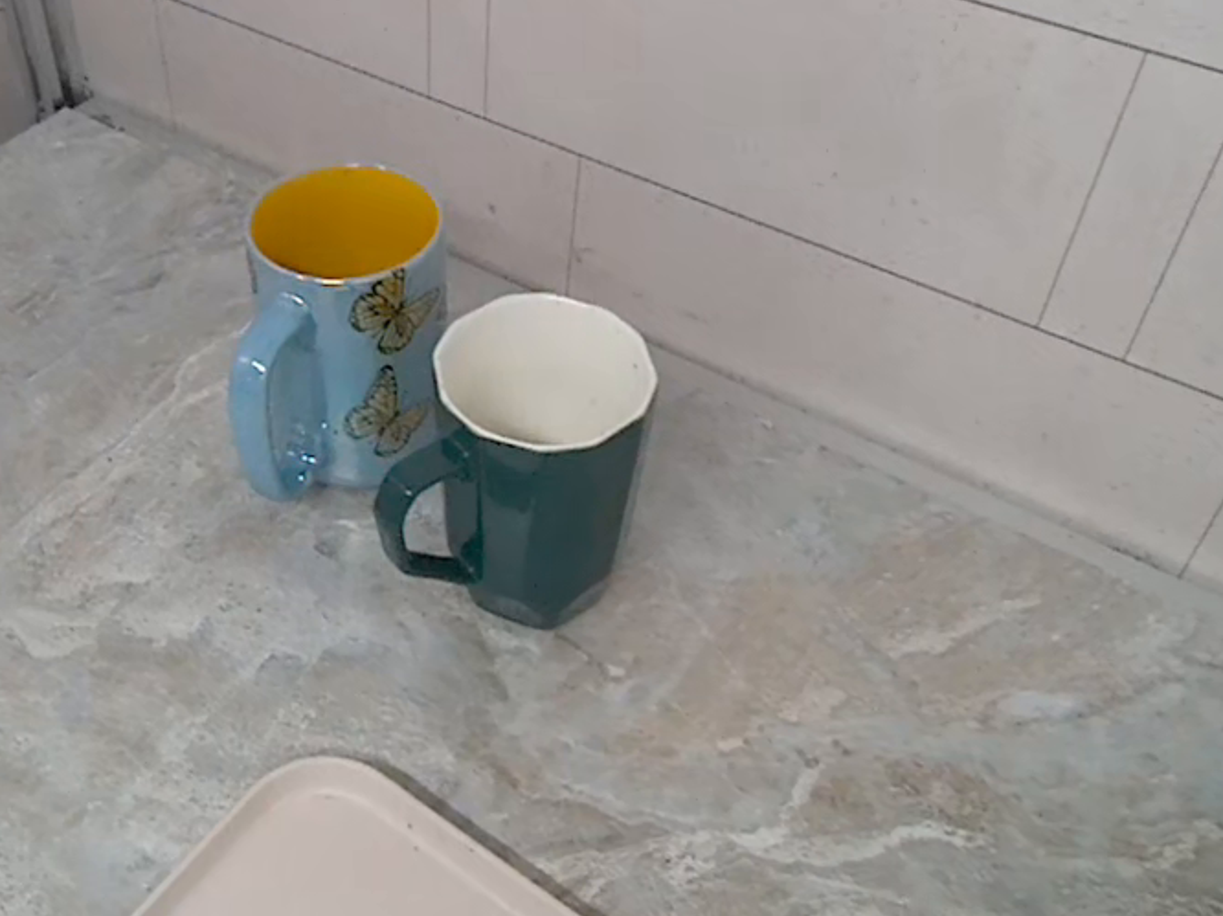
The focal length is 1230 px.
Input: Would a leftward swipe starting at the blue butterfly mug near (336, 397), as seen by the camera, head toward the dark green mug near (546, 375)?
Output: no
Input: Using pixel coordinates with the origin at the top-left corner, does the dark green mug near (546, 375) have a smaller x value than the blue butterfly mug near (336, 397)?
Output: no
